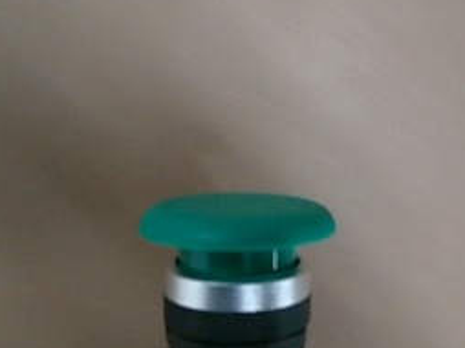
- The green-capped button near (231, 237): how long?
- 0.037 m
